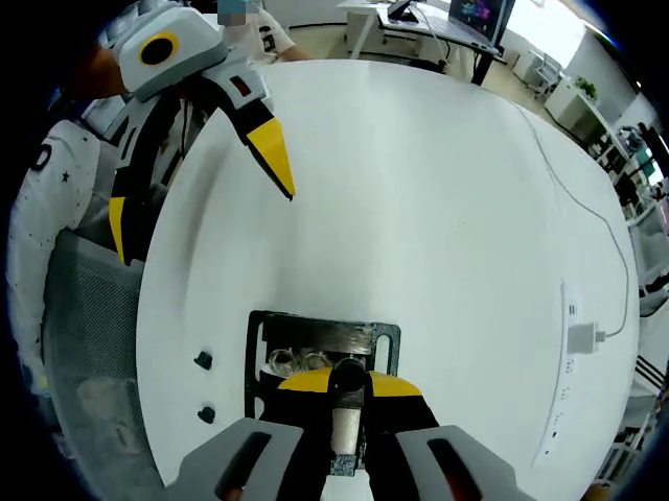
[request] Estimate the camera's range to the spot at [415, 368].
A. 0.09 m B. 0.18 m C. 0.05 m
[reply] B
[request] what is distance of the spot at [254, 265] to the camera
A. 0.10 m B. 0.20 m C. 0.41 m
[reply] B
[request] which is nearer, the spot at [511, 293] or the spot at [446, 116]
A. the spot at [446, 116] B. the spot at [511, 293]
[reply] B
